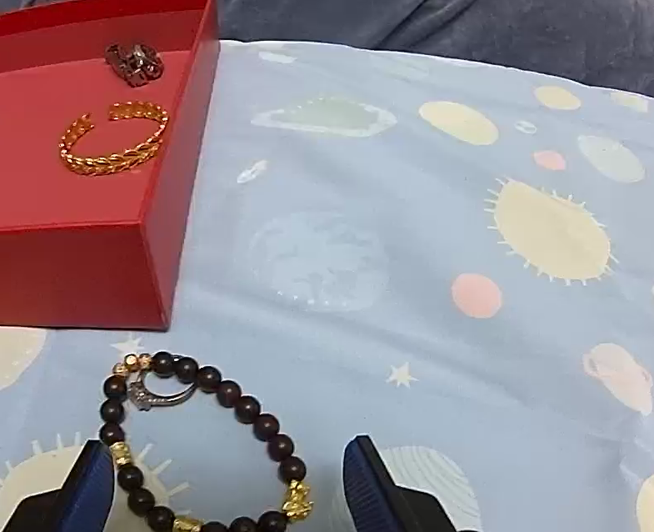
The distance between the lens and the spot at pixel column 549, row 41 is 729 millimeters.
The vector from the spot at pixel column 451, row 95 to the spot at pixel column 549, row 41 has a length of 572 millimeters.
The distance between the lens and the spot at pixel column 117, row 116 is 260 millimeters.
